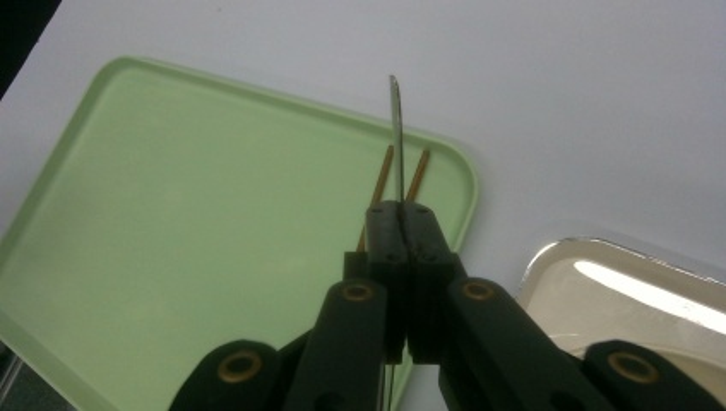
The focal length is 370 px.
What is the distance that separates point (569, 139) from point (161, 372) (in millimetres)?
316

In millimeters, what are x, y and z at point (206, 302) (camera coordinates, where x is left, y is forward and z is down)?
(113, 269, 70)

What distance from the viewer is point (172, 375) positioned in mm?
261

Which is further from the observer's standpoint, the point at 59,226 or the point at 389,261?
the point at 59,226

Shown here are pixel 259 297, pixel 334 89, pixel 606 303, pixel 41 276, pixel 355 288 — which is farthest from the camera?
pixel 41 276

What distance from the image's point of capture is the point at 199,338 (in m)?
0.26

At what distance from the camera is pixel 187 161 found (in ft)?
1.02

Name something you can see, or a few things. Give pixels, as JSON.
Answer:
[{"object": "spoon", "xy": [396, 136]}]

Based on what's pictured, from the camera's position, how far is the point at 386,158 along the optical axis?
0.831ft

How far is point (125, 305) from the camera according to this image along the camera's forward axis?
290 mm

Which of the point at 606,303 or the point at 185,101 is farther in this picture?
the point at 185,101

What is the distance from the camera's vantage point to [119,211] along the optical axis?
0.32 meters

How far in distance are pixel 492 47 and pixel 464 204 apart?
117 millimetres

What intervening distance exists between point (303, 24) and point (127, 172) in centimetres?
20.2

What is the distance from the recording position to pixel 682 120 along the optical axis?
210mm

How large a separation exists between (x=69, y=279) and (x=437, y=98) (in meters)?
0.34

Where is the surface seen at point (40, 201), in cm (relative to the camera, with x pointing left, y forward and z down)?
(30.6, 35.1, -0.4)

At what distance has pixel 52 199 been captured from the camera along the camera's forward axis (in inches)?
13.77
